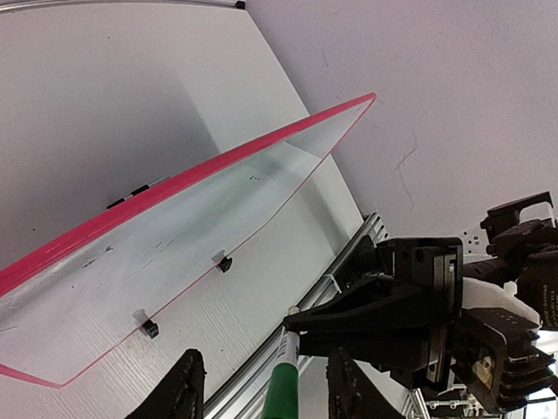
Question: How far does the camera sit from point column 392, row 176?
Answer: 77.8 centimetres

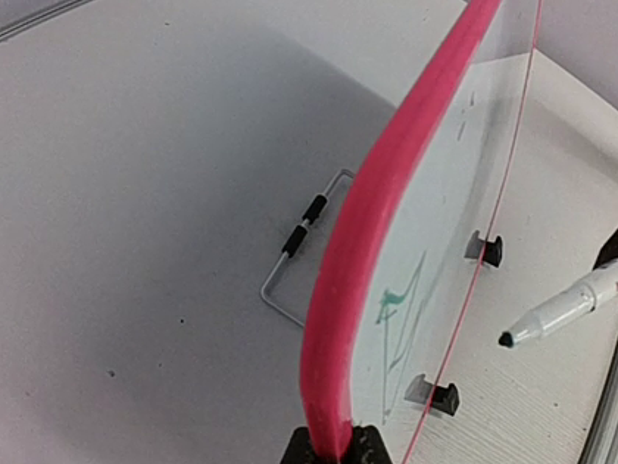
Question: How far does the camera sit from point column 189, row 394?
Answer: 32.5 centimetres

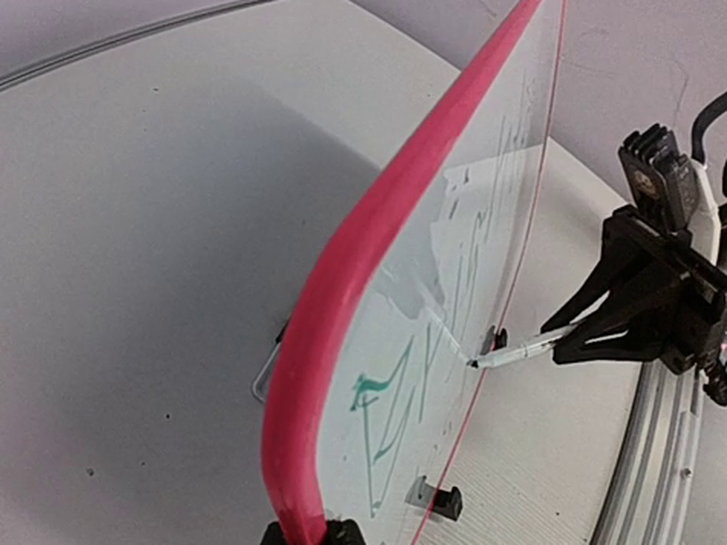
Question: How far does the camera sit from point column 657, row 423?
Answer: 47.8 centimetres

